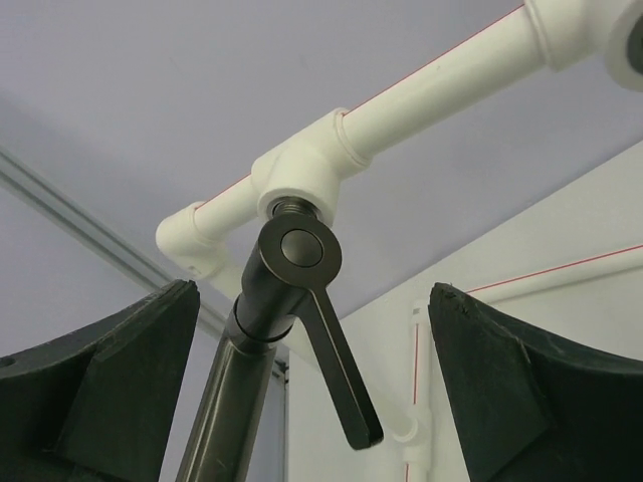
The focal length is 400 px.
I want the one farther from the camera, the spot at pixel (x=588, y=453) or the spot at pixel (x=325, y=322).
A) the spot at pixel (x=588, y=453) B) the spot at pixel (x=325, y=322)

B) the spot at pixel (x=325, y=322)

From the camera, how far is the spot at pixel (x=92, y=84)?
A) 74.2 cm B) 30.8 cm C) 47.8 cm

C) 47.8 cm

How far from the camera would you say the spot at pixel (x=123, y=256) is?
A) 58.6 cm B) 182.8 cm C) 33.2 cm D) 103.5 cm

A) 58.6 cm

